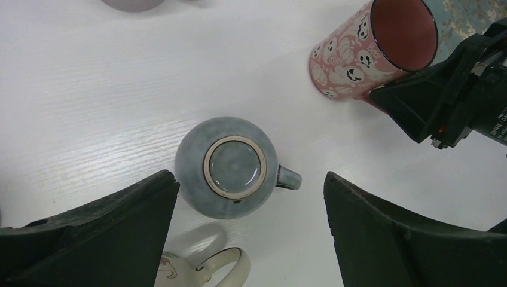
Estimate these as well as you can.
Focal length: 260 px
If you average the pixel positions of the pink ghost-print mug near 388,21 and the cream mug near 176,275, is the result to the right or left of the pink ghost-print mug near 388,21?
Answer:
left
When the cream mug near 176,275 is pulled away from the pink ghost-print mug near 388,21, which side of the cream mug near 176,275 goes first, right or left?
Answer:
left
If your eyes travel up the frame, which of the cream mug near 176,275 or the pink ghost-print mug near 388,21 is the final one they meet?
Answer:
the pink ghost-print mug
